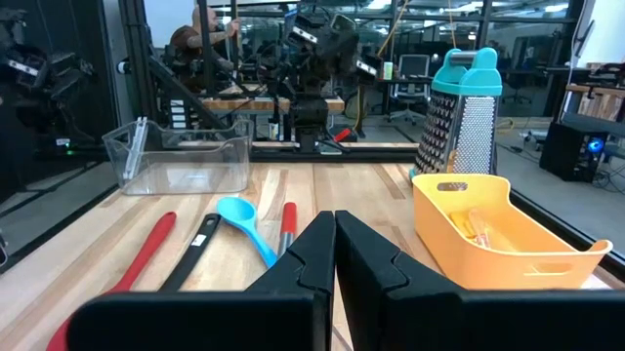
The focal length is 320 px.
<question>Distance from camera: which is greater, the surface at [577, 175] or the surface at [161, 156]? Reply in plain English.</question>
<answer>That would be the surface at [577, 175].</answer>
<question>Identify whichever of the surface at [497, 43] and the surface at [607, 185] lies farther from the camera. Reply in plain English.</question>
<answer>The surface at [497, 43] sits farther back.</answer>
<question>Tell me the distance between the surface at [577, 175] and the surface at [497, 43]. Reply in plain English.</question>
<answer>approx 1973 millimetres</answer>
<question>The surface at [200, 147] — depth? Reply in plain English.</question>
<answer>Roughly 720 millimetres.</answer>
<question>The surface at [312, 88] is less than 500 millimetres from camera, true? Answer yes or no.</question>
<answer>No.</answer>
